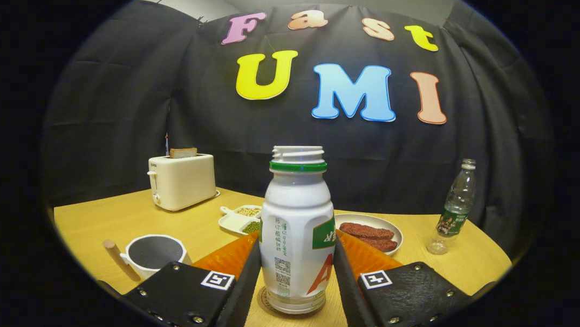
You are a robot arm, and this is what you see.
Out of the toaster @ (183,181) and the white bottle @ (298,231), which one is the farther away?
The toaster.

Is pixel (367,250) at less than 0.06m from the camera? Yes or no?
No.

distance from camera to pixel (157,213)? Measure in m.
~0.408m.

Camera-to-pixel (232,219) range? Measure in m.
~0.425m.

Give me the range from the camera to pixel (281,128). Measure in m.
~0.745m.

